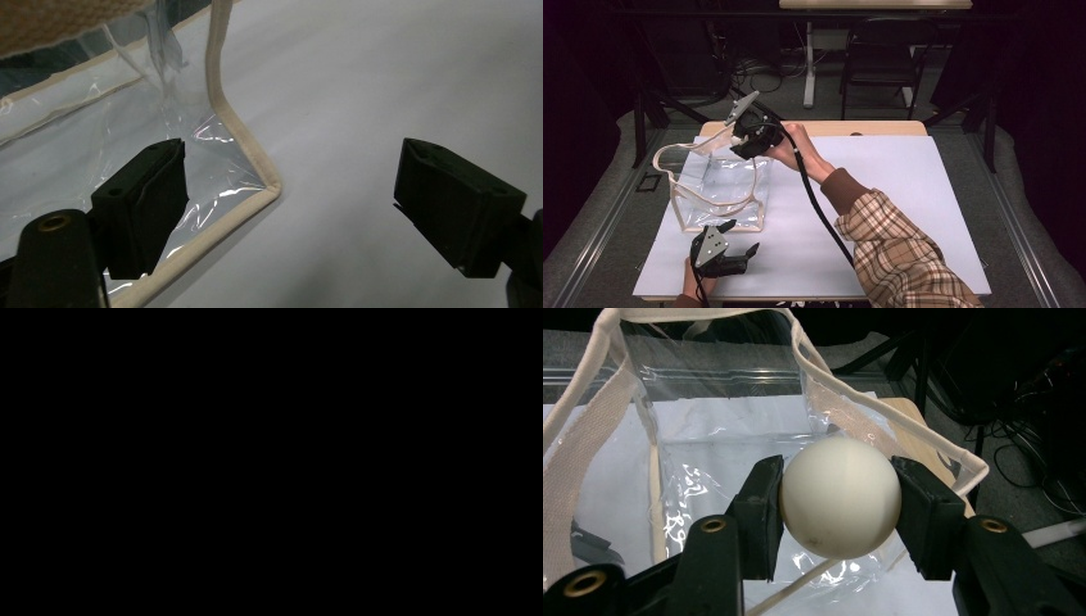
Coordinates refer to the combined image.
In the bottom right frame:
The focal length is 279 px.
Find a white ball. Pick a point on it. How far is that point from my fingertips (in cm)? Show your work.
Where the fingertips would meet: at (836, 478), depth ≈ 11.2 cm
White ball: at (839, 497), depth ≈ 7.9 cm
Ahead = object depth - fingertip depth = 7.9 - 11.2 = -3.3 cm
Right of the fingertips ≈ -0.2 cm
Down from the fingertips ≈ 0.4 cm
Straight-line distance = sqrt(ahead^2 + right^2 + down^2) = sqrt((-3.3)^2 + (-0.2)^2 + 0.4^2) = 3.3 cm
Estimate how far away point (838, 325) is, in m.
1.197
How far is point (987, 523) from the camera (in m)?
0.068
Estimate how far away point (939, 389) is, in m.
1.469
